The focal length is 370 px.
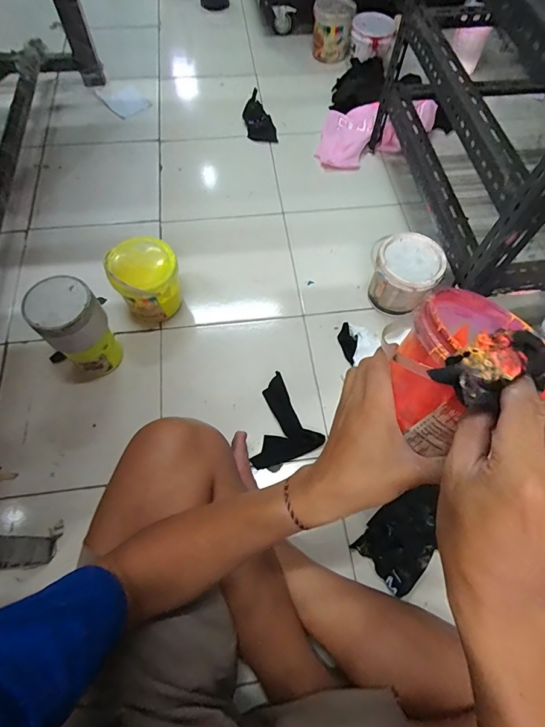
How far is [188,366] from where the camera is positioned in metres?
0.744

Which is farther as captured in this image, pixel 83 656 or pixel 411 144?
pixel 411 144

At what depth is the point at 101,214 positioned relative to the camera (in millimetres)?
1023

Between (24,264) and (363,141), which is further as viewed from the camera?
(363,141)

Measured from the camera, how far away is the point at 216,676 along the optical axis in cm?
44.4

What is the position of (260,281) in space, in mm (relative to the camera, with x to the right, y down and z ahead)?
(-28, -185, 845)

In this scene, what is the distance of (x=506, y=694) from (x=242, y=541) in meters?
0.198

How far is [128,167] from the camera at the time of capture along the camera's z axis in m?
1.074

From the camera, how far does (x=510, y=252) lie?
571 millimetres

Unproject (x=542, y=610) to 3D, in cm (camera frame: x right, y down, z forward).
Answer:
(15.1, 13.8, 20.9)

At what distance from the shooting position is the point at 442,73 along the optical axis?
2.250ft

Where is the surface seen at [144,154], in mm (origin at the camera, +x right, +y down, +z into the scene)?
(-375, -611, 1093)

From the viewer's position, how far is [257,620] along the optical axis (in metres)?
0.462

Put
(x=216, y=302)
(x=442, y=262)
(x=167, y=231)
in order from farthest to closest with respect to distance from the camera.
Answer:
(x=167, y=231) → (x=216, y=302) → (x=442, y=262)

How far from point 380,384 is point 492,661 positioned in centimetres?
18.2

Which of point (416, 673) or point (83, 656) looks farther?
point (416, 673)

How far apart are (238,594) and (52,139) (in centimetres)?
126.1

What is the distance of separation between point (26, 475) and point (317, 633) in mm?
547

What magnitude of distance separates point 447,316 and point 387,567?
1.472 ft

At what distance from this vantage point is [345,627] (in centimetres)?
47.8

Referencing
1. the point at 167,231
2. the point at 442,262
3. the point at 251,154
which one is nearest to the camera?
the point at 442,262

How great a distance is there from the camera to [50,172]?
1007mm

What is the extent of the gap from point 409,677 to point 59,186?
120.7 centimetres
